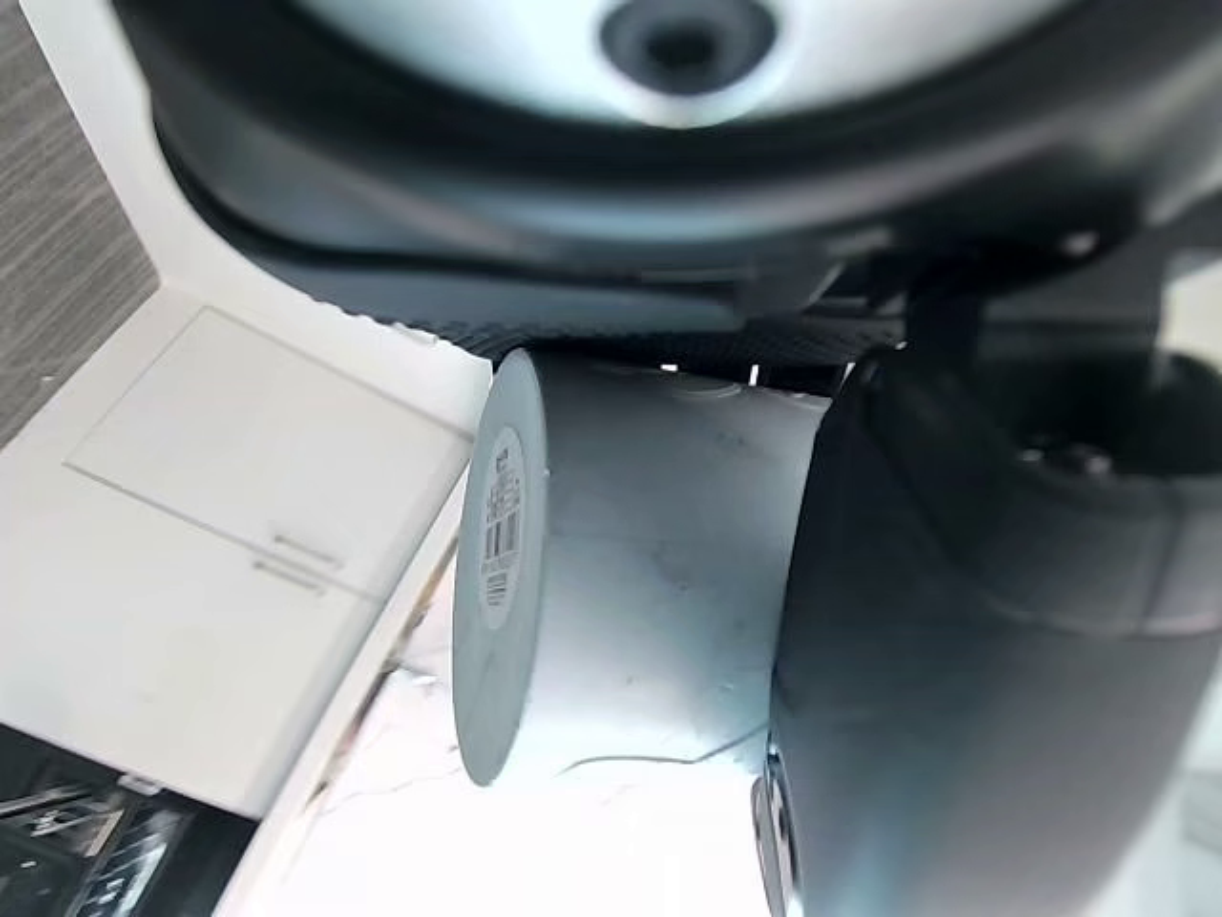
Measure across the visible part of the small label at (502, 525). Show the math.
Physical span ≈ 2.8 cm
Endpoints: (497, 627), (508, 429)
Span in pixels = sqrt((508 - 497)^2 + (627 - 429)^2) = 198 px
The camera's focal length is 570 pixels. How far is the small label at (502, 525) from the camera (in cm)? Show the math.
Distance from the camera = focal length * physical span / span in pixels = 570 * 2.8 / 198 = 8.1 cm
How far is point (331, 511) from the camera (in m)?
1.21
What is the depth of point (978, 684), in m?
0.05
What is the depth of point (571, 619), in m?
0.07
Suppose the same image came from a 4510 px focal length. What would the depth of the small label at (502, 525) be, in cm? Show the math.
Distance from the camera = focal length * physical span / span in pixels = 4510 * 2.8 / 198 = 63.8 cm
